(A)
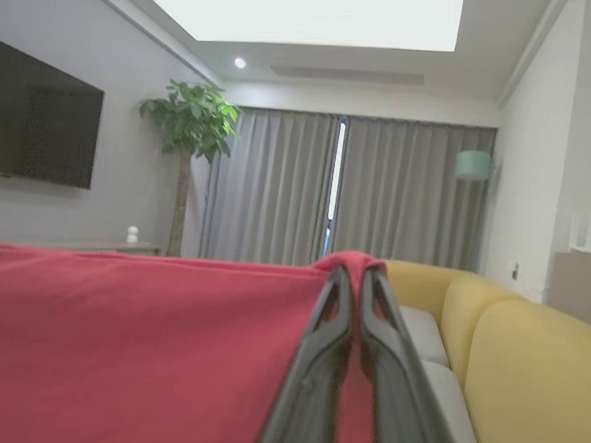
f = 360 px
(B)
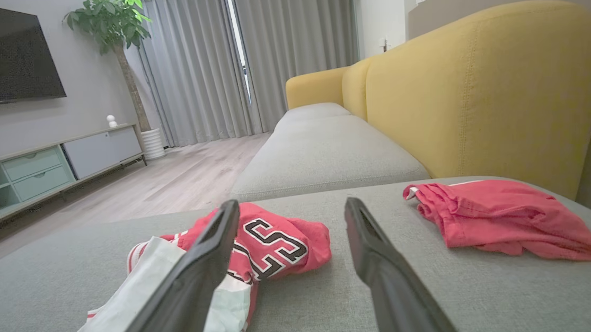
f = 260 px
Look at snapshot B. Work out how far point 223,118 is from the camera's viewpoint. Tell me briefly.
Around 3.83 m.

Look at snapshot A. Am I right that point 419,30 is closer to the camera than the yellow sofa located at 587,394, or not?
No.

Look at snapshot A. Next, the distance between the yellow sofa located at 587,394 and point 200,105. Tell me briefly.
Estimated: 3.24 m.

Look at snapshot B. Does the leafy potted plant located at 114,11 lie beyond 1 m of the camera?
Yes.

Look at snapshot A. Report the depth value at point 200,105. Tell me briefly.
Somewhere near 3.21 m.

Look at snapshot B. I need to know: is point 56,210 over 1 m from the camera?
Yes.

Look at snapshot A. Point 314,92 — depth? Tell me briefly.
It's roughly 3.81 m from the lens.

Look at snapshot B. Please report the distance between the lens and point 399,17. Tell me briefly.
Approximately 1.77 m.

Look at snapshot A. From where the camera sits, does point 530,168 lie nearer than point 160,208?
Yes.

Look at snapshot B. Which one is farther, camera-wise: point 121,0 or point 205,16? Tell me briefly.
Point 205,16 is farther.

